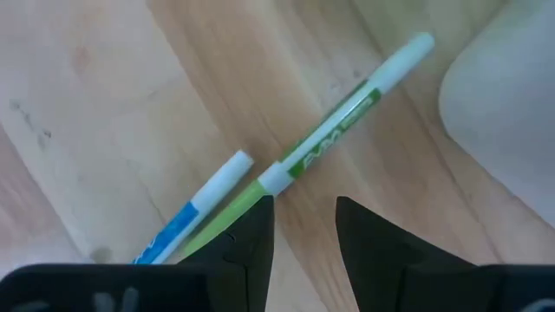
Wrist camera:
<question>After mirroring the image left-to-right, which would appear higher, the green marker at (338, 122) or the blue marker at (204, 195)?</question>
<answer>The green marker</answer>
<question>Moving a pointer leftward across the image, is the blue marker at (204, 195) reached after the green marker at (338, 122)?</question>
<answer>Yes</answer>
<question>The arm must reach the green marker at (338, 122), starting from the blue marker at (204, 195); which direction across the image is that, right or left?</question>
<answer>Right</answer>
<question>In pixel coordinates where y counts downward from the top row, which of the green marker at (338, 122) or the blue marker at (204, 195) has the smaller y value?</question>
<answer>The green marker</answer>
